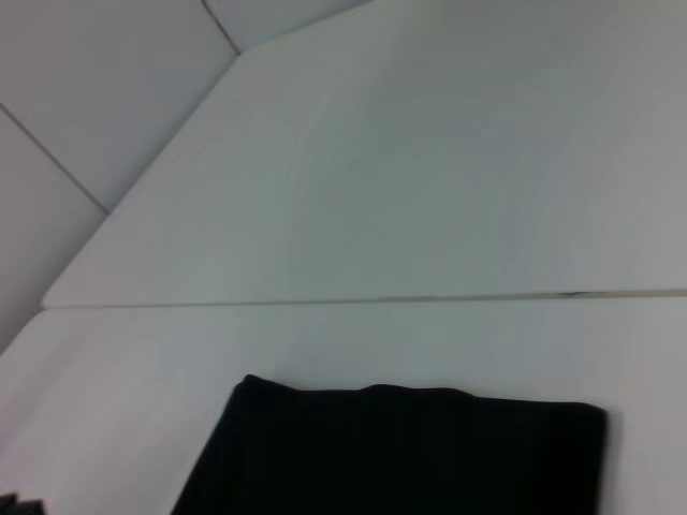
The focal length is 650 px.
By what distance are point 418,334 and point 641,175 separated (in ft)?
0.629

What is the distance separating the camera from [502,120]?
1.965 ft

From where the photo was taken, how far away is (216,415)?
1.679ft

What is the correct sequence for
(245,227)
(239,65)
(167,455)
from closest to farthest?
(167,455), (245,227), (239,65)

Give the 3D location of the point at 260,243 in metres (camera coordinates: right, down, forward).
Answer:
(-0.093, -0.017, 0.671)

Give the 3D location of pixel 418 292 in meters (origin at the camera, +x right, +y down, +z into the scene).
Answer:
(0.052, 0.025, 0.491)

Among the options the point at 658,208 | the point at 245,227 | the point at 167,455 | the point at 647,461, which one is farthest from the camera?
the point at 245,227

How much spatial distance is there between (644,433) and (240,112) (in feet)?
2.566

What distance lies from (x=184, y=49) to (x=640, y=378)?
0.938 meters

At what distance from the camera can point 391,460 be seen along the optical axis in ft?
1.277

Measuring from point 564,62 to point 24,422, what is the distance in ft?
2.089

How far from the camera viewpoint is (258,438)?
0.460 m

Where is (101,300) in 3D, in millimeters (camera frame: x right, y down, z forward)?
(-292, 49, 770)

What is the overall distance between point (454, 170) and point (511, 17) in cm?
26.3

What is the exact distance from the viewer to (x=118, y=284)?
77.6 centimetres

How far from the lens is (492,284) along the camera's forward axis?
45.7cm

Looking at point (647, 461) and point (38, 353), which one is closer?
point (647, 461)

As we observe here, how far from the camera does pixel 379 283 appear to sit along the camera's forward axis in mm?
523

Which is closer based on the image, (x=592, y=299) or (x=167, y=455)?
(x=592, y=299)

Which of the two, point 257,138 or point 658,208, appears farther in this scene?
point 257,138

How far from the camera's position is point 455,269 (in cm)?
48.8

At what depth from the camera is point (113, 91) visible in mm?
982

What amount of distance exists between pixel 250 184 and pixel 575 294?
0.470 meters
